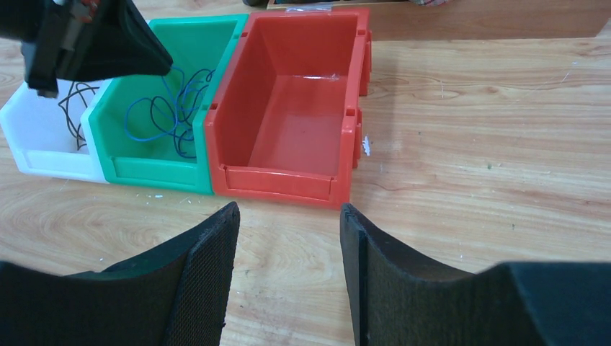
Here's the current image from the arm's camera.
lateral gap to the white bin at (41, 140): 11.4 in to the left
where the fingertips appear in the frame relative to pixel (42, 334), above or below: above
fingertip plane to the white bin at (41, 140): 6.6 in
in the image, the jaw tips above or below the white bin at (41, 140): below
